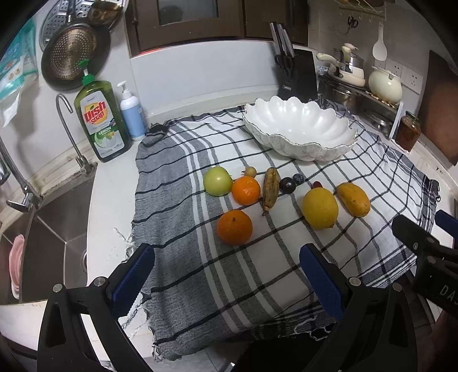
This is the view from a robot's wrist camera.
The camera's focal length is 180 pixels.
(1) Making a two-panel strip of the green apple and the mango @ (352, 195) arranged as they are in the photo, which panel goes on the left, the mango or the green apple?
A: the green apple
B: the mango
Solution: A
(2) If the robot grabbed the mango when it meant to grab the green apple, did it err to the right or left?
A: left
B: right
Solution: B
